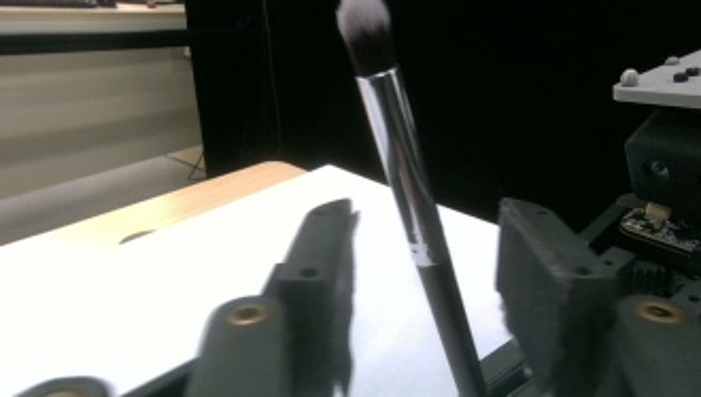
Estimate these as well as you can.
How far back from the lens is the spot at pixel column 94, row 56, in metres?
I'd estimate 1.431 metres.
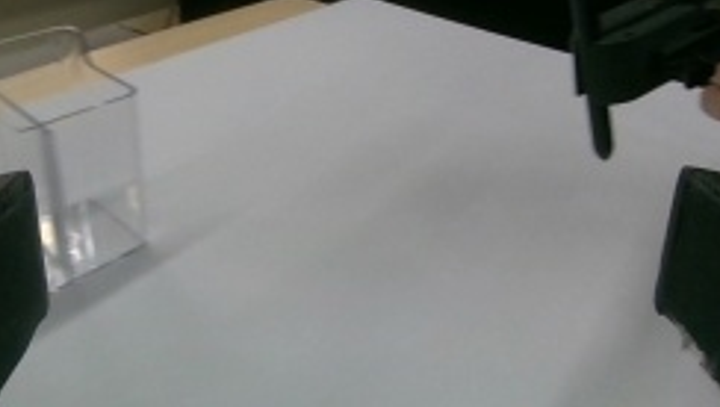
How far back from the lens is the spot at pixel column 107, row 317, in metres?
I'd estimate 0.275 metres.
